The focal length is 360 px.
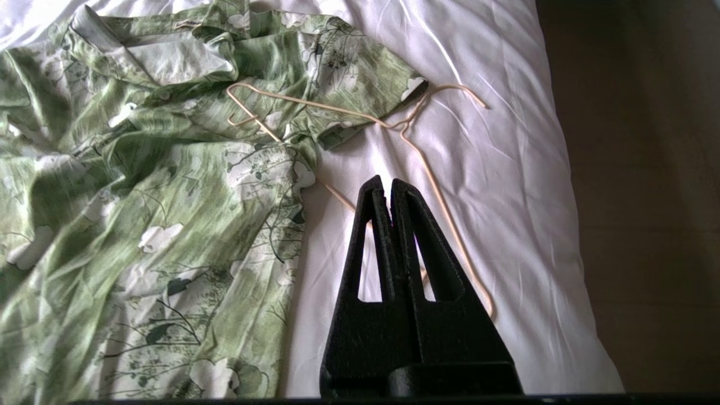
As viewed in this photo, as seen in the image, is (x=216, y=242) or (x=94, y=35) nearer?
(x=216, y=242)

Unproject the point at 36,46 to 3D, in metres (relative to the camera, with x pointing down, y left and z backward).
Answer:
(-0.226, 0.463, -0.510)

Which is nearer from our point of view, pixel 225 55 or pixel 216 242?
pixel 216 242

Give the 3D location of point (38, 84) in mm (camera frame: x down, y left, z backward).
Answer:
(-163, 436, -483)

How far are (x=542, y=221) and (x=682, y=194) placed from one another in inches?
38.50

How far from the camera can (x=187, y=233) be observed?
368 millimetres

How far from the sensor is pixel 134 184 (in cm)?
41.0

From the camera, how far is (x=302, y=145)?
16.25 inches

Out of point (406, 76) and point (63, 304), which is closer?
point (63, 304)

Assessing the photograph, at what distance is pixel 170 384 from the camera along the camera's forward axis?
304 mm

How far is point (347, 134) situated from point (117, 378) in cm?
32.4

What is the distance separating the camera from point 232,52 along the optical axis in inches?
18.18

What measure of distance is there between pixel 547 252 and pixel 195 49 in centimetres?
52.8

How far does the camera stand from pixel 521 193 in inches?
15.06

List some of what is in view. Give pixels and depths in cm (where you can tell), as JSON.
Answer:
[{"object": "shirt", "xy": [169, 185], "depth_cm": 40.2}, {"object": "hanger", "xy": [427, 169]}]

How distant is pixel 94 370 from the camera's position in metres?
0.304

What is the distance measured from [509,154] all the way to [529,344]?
0.661 ft

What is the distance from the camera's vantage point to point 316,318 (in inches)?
12.92
